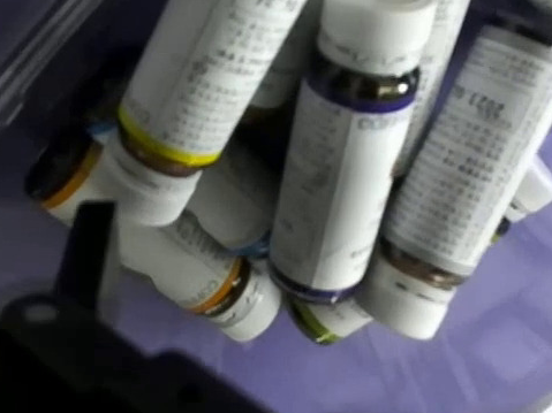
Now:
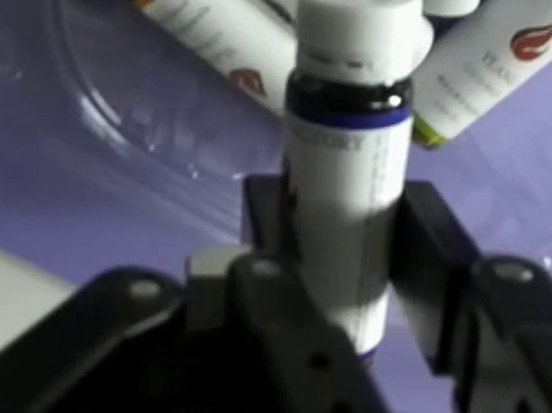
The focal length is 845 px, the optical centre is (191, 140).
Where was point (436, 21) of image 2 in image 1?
hidden
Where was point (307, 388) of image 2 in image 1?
on the gripper
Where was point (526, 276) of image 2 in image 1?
on the gripper
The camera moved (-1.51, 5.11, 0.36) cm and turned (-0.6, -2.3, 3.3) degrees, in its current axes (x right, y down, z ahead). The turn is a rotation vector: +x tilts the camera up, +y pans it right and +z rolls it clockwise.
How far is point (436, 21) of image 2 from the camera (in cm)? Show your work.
Match in image 1: hidden, so can't triangulate
Depth ~ 22.6 cm
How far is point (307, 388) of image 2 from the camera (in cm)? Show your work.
Match in image 1: it moves with the camera, so can't triangulate
Depth ~ 9.3 cm
